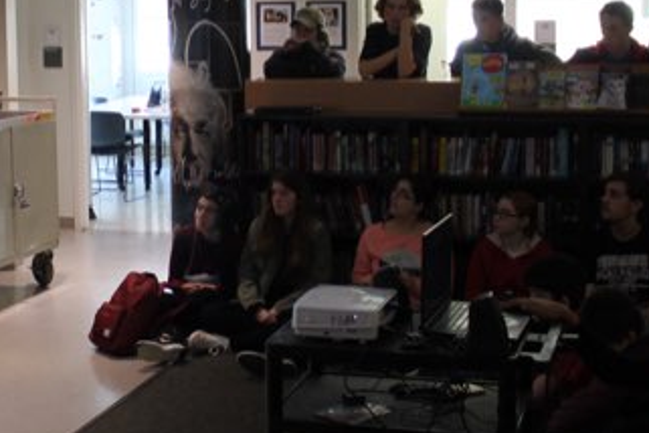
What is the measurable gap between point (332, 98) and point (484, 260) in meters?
1.61

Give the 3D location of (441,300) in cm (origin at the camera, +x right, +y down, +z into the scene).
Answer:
(33, 24, 412)

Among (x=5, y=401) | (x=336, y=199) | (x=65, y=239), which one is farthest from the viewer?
(x=65, y=239)

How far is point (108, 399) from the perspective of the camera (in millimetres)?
6234

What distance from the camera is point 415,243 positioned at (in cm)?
661

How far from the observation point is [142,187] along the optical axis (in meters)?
13.1

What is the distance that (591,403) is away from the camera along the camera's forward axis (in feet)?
15.8

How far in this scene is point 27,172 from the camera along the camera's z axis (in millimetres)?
8290

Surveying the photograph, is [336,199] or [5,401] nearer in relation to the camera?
[5,401]

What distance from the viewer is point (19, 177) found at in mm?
8185

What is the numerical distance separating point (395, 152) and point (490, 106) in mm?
556

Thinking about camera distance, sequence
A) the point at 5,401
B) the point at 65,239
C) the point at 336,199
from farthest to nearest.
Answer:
the point at 65,239 > the point at 336,199 > the point at 5,401

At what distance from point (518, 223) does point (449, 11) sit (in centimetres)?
520

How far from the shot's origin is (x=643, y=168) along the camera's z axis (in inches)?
275

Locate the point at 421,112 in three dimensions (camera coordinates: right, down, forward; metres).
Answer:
(0.50, -0.54, 7.35)

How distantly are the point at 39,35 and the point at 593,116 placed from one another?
559 centimetres

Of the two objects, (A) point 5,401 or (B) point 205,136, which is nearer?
(A) point 5,401

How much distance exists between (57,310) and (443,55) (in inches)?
180

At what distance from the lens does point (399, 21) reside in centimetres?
767

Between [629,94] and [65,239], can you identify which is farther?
[65,239]

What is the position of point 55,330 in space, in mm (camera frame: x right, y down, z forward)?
(-1454, 622, 7503)

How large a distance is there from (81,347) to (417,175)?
1939 millimetres

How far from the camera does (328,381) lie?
13.9 feet
